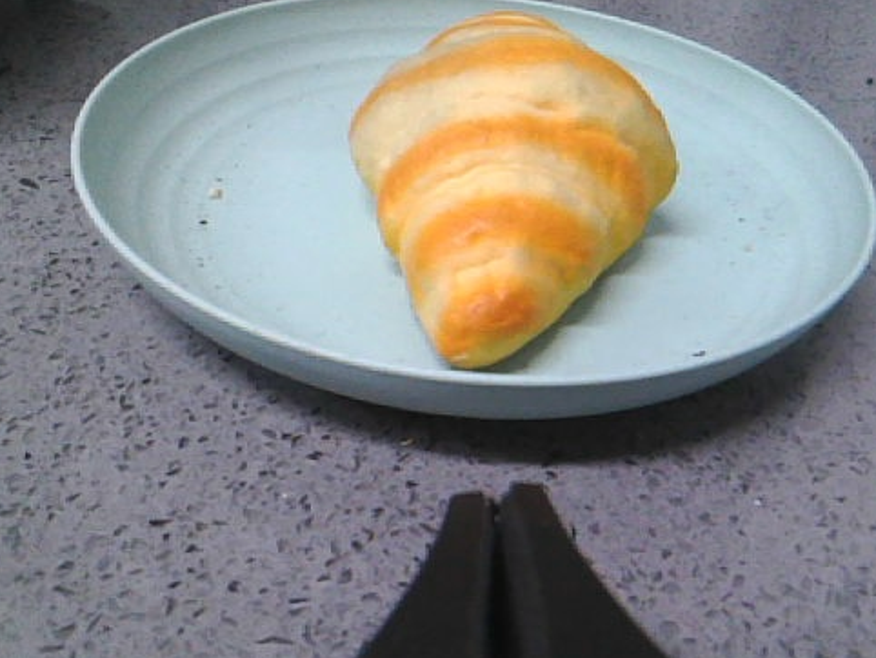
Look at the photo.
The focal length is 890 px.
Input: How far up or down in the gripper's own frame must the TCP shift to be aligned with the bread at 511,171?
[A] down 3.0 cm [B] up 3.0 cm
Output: [B]
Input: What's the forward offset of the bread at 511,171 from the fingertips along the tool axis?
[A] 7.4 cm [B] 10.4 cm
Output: [B]
